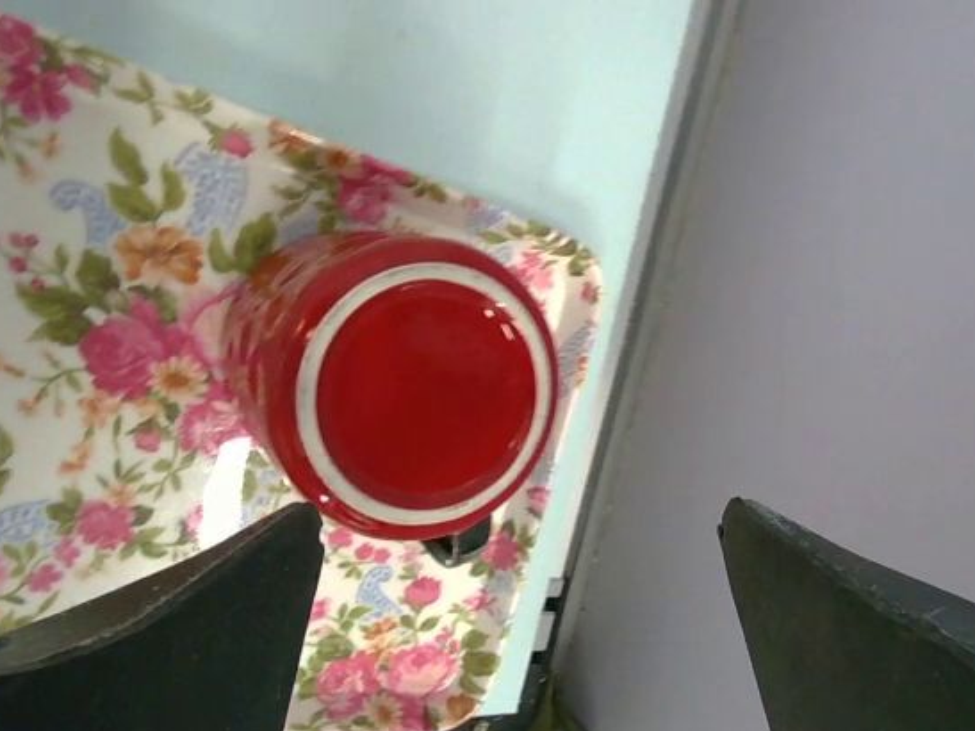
Whether the floral tray located at (114, 195) is to the gripper's right. -> no
Do we move right or left to line up with the red mug located at (393, 357)? -> left
How far must the jaws travel forward to reach the level of the red mug located at (393, 357), in millimeters? -> roughly 42 millimetres
By how much should the gripper move forward to bring its tips level with the floral tray located at (114, 195), in millimeters? -> roughly 106 millimetres
